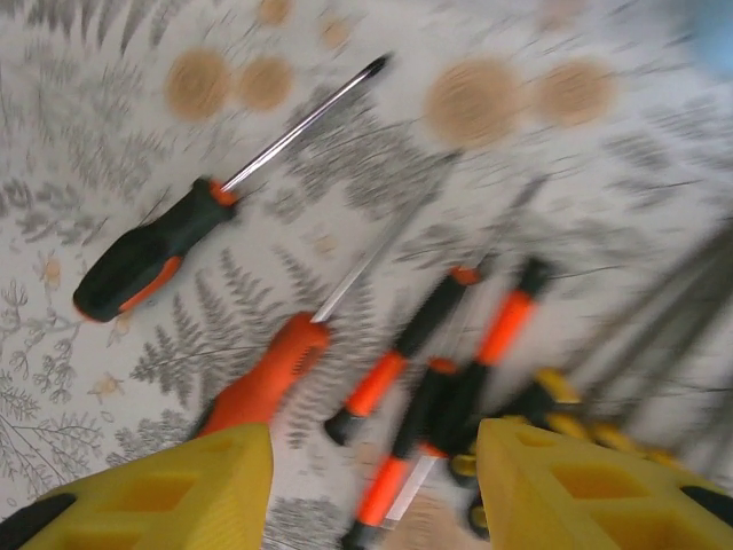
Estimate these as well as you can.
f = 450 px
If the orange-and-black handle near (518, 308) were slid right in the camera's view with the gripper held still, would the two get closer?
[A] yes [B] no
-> [B]
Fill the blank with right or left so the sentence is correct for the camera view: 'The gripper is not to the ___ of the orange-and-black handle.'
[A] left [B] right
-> [B]
